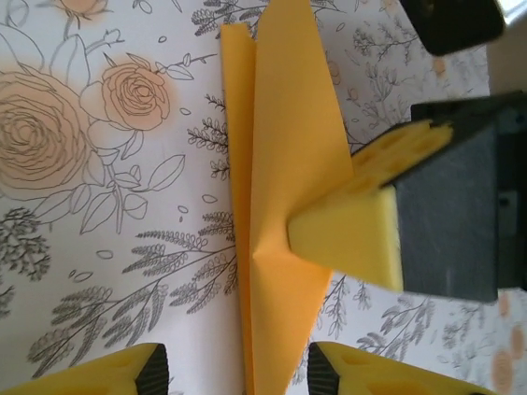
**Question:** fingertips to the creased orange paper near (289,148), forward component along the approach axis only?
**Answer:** approximately 63 millimeters

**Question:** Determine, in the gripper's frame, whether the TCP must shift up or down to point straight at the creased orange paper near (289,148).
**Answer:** up

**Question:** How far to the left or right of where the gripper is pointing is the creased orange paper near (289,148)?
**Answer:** right by 19 millimeters

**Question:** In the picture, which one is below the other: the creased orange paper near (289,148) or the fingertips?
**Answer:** the fingertips

